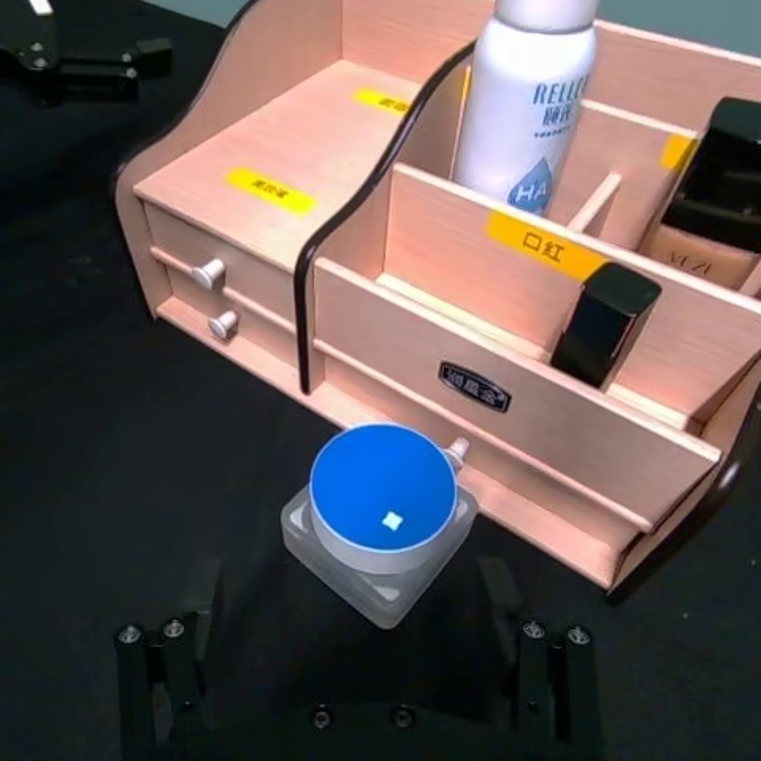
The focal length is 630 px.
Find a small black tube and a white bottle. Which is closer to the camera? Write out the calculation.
Small black tube: pixel (603, 321), depth ≈ 19.5 cm
White bottle: pixel (528, 95), depth ≈ 22.4 cm
Comparison: 19.5 < 22.4
Closer: small black tube
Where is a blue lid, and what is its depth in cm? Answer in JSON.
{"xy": [386, 501], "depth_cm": 23.3}
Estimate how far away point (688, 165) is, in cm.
21.9
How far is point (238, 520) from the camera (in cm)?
27.9
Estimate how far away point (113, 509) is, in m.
0.283
